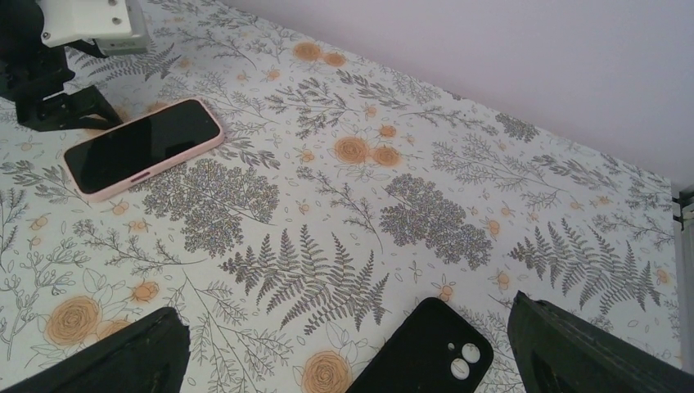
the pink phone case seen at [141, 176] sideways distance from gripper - left: 0.219 meters
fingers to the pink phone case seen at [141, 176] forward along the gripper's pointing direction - 0.252 meters
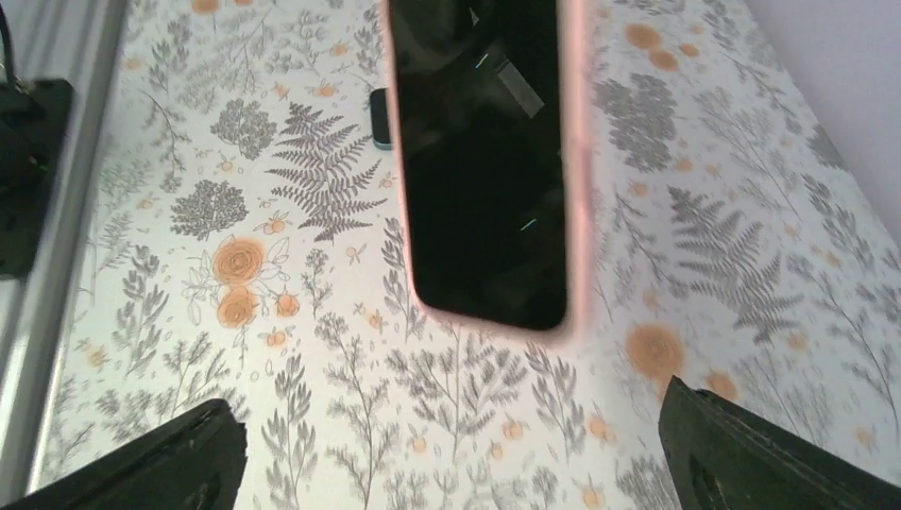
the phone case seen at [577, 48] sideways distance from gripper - right: 0.029 meters
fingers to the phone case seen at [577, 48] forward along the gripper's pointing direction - 0.061 meters
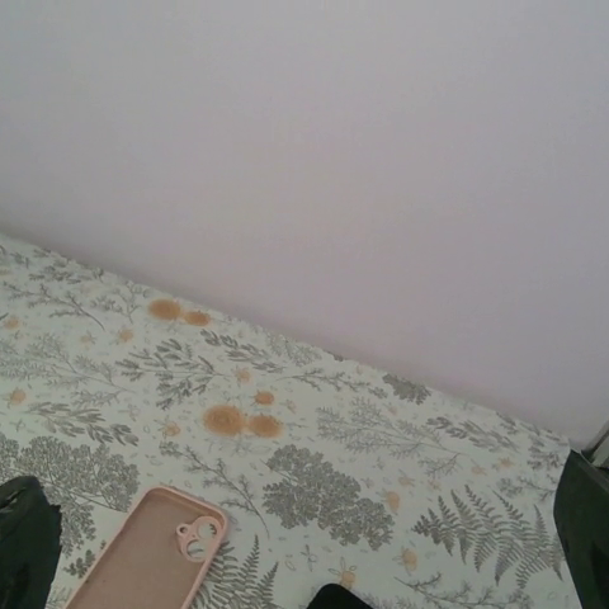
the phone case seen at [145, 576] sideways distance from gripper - left: 0.127 meters
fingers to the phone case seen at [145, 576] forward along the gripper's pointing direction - 0.202 meters
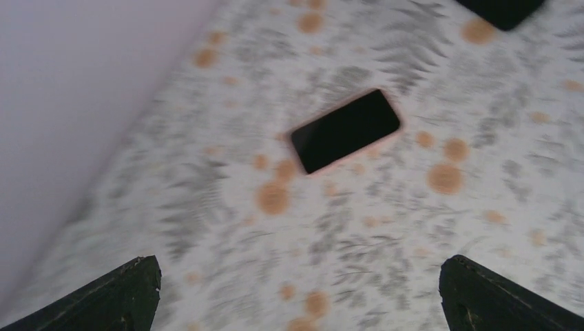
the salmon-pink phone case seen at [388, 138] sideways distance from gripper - right: 0.119 meters
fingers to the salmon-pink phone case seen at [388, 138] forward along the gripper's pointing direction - 0.302 meters
